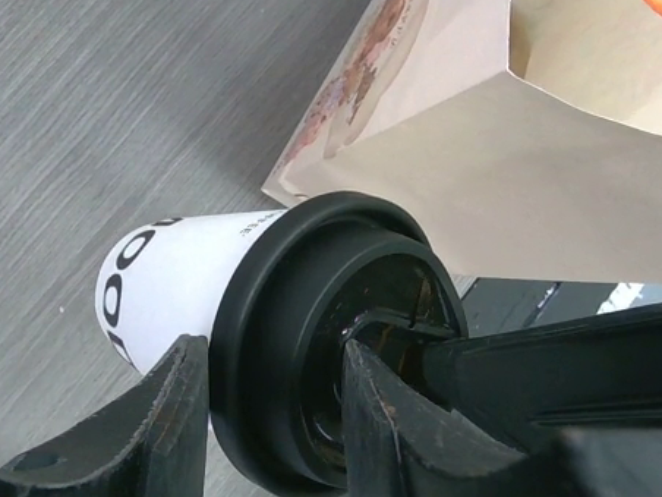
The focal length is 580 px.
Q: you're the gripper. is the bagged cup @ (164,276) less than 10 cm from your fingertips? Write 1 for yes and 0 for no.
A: 1
